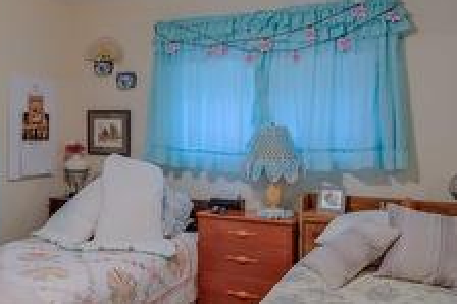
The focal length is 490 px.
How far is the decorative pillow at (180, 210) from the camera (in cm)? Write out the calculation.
Edges: (171, 184), (171, 237)
Physical size ~ 35.8 cm
Apparent size = 237 - 184 = 53 px
Distance = focal length * physical size / apparent size = 490 * 35.8 / 53 = 331.0 cm
